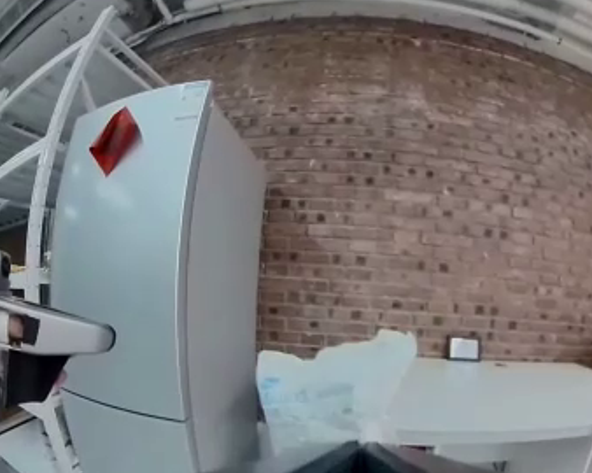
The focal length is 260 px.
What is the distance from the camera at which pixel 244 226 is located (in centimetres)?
99.4

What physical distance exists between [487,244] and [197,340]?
3.891 feet

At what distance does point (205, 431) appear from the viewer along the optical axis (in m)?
0.633

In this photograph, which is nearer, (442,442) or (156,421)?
(442,442)

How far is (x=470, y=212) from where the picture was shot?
3.387 feet

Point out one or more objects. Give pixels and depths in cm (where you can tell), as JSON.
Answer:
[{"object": "bag", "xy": [323, 382]}, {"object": "desk", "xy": [536, 398], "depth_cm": 46.4}]

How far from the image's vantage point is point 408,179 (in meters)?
1.127

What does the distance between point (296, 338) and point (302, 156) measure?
829mm

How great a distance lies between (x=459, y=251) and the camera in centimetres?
101.2

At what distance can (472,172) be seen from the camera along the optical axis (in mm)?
1065

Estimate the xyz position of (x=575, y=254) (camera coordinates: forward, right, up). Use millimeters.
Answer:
(854, 1345, 9)

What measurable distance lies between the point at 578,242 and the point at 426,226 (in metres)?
0.842

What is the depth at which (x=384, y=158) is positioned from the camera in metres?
1.172

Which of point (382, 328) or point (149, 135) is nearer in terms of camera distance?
point (149, 135)

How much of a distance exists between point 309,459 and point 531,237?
138.1cm

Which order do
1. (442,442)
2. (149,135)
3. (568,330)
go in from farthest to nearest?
(568,330) > (149,135) > (442,442)

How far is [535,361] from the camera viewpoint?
81.0 centimetres

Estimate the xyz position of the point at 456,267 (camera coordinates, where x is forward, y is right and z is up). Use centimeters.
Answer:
(100.3, 68.8, -10.6)
